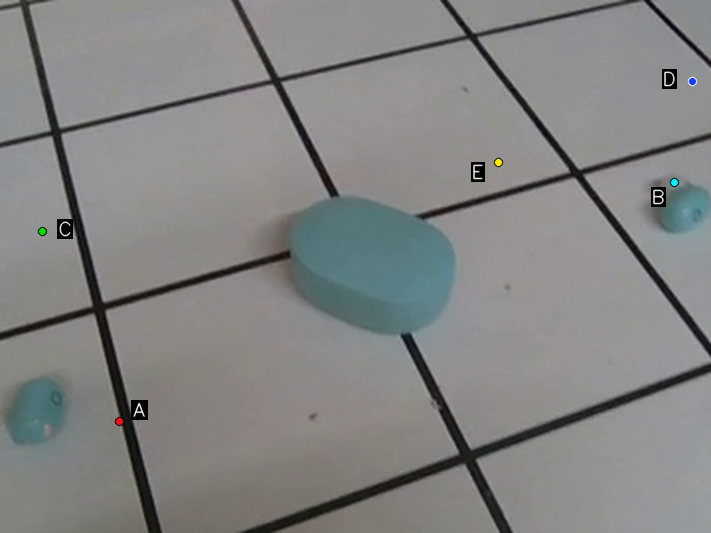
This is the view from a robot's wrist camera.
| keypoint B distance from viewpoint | 13 in |
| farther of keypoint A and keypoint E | keypoint E |
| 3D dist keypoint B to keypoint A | 9 in |
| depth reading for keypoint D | 15 in |
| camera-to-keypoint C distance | 12 in |
